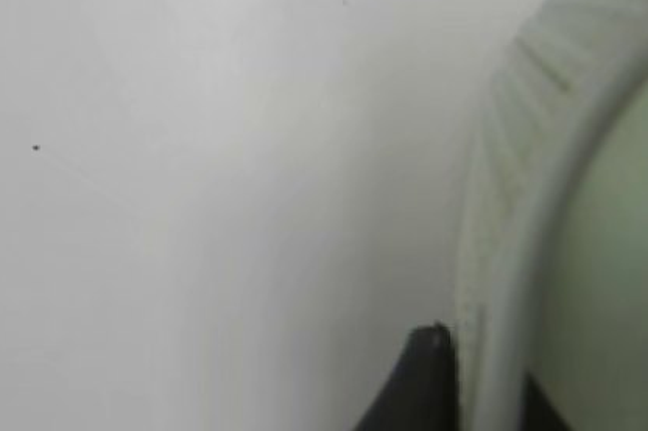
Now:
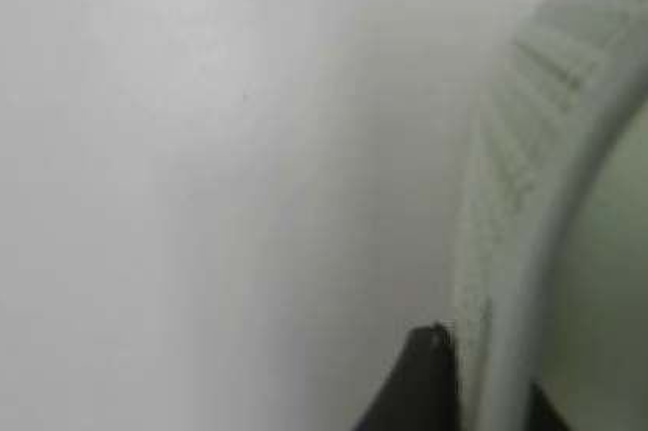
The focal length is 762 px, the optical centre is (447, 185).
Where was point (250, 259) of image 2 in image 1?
[349, 152]
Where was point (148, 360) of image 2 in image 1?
[241, 247]
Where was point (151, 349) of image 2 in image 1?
[245, 236]
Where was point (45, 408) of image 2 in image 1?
[135, 288]
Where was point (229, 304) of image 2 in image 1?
[325, 196]
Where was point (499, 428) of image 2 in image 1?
on the gripper
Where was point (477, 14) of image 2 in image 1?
out of view
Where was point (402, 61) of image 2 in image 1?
out of view
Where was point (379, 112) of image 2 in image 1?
[488, 13]
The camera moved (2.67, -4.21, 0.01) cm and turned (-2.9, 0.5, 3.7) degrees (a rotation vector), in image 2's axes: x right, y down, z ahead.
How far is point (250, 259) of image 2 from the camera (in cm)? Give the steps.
Same point in image 1: (349, 152)
Lens distortion: small
Without the rotation = (349, 152) rotated by (2.9, -0.5, -3.7) degrees = (339, 120)
Parallax in y = 120 − 259 = -139 px
Pixels from centre = 120 − 185 = -65 px
Depth = (focal length × move down − pixels from centre × move ahead) / parallax = (762 × (-4.21) − (-65) × 0.01) / (-139) = (-3208.02 − (-0.65)) / (-139) = -3207.37 / (-139) = 23.1 cm
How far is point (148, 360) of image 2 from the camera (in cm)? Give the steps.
Same point in image 1: (241, 247)
Lens distortion: small
Without the rotation = (241, 247) rotated by (2.9, -0.5, -3.7) degrees = (238, 222)
Parallax in y = 222 − 360 = -138 px
Pixels from centre = 222 − 185 = 37 px
Depth = (focal length × move down − pixels from centre × move ahead) / parallax = (762 × (-4.21) − 37 × 0.01) / (-138) = (-3208.02 − 0.37) / (-138) = -3208.39 / (-138) = 23.2 cm
